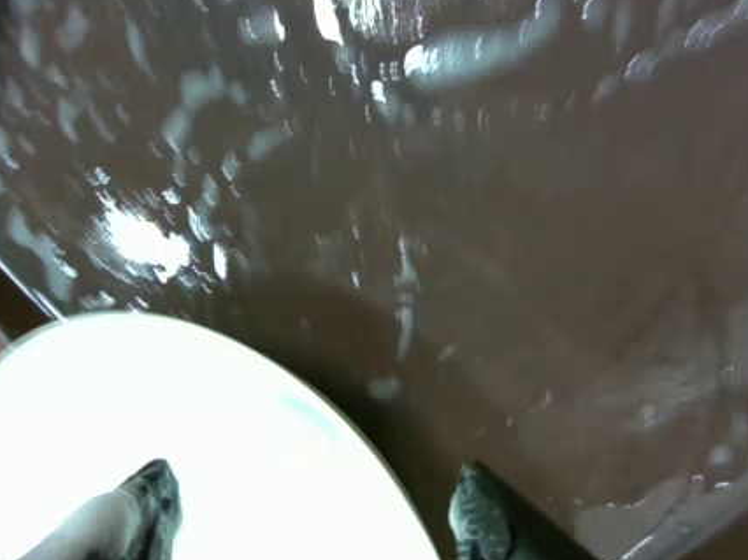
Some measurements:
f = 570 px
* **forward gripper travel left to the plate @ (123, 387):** 8 cm
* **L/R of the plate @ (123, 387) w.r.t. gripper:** left
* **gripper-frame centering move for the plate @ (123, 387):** 6 cm left, 4 cm down
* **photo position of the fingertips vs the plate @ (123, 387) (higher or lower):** lower
